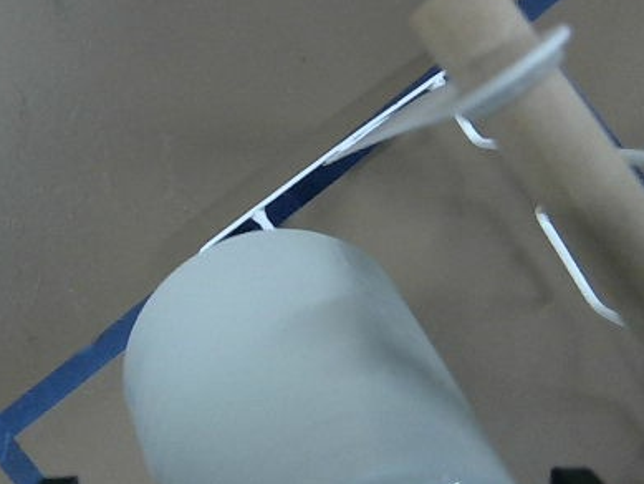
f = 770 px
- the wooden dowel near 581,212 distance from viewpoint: 11.3cm
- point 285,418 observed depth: 13.4cm
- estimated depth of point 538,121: 10.8cm
